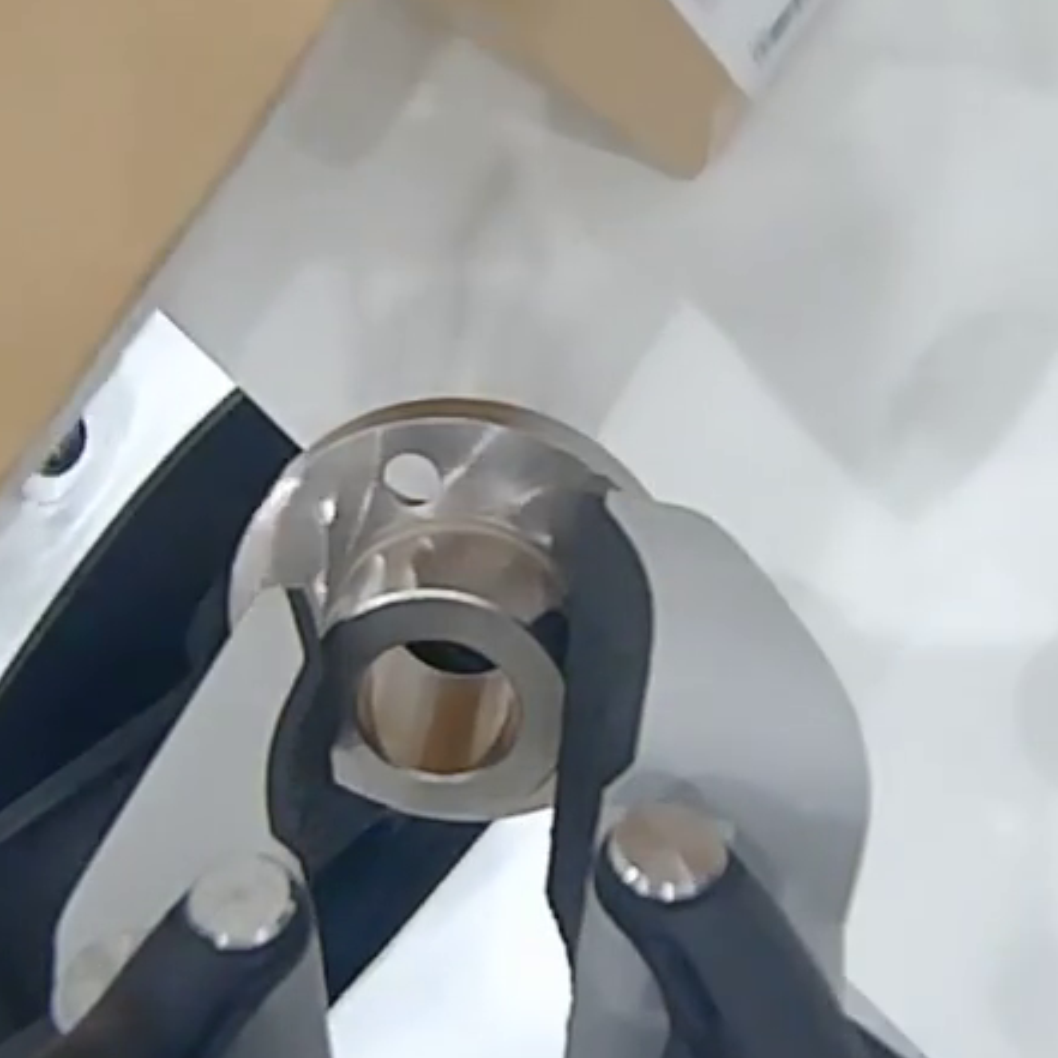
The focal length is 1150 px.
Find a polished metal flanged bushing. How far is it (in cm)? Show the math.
Pixel: (418, 531)
Edges: (361, 796), (463, 401)
Apparent size = √((463 − 361)² + (796 − 401)²) = 408 px
True size ≈ 4.8 cm
Depth = focal length × true size / apparent size = 1150 × 4.8 / 408 = 13.5 cm
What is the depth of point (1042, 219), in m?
0.270
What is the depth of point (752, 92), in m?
0.290
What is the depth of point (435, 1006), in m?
0.654
